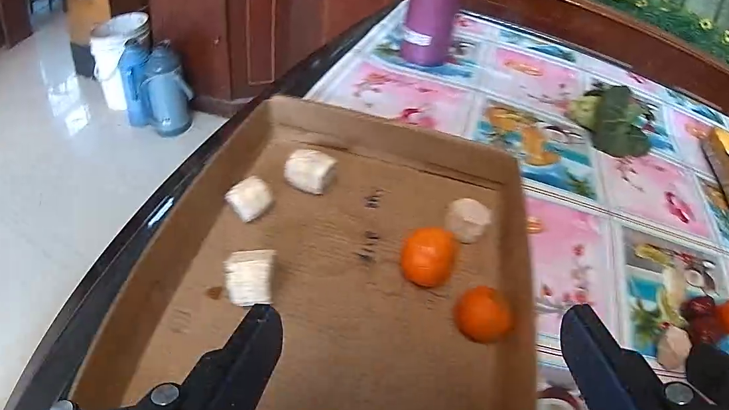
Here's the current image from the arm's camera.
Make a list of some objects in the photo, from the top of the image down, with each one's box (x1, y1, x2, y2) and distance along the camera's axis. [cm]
1. white bucket: [90, 13, 149, 111], 121.4 cm
2. blue thermos jug: [117, 39, 151, 127], 120.9 cm
3. blue thermos jug: [142, 42, 194, 137], 127.8 cm
4. white food chunk: [284, 149, 336, 195], 26.9 cm
5. white food chunk: [225, 176, 273, 222], 24.3 cm
6. white food chunk: [445, 198, 492, 243], 26.9 cm
7. white food chunk: [224, 249, 275, 307], 19.6 cm
8. dark red fruit: [680, 295, 716, 322], 25.7 cm
9. white food chunk: [657, 326, 692, 371], 22.5 cm

